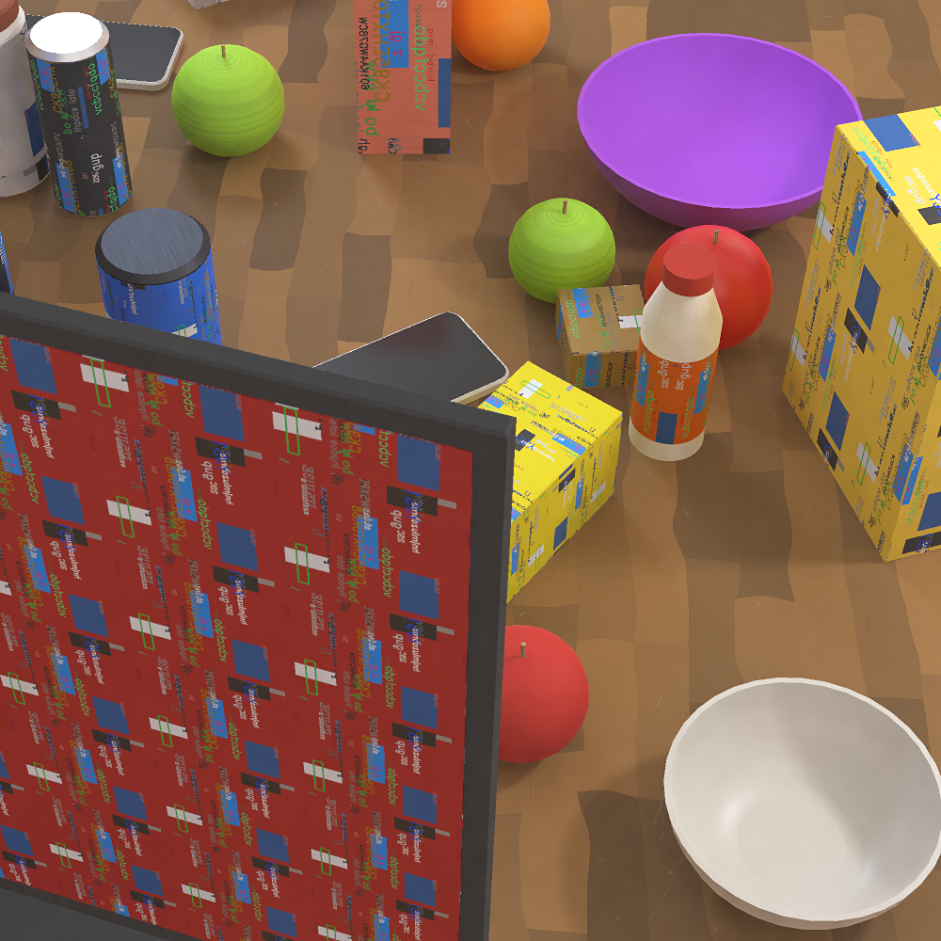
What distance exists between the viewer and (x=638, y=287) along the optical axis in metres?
1.170

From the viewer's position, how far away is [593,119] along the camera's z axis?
127.0 centimetres

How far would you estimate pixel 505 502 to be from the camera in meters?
0.486

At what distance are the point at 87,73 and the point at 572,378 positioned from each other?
1.194 ft

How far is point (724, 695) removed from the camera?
0.934m

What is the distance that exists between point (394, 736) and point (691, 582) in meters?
0.492

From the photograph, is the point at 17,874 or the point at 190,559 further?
the point at 17,874

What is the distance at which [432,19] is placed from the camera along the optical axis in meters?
1.223

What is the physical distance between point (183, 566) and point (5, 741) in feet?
0.518

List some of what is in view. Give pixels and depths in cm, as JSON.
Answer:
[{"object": "bottle", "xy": [677, 357], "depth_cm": 104.7}, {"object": "box", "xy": [599, 334], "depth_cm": 114.0}]

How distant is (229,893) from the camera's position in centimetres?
69.7

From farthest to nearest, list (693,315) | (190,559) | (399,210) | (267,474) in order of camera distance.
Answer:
1. (399,210)
2. (693,315)
3. (190,559)
4. (267,474)

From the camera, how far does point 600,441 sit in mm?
1034

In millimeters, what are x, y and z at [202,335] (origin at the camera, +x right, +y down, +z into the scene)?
(-158, -80, 1081)

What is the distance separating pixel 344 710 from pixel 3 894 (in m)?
0.391

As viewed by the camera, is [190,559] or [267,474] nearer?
[267,474]

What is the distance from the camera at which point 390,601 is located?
531 mm

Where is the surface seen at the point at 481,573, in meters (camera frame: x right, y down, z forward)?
(0.003, 0.029, 0.509)
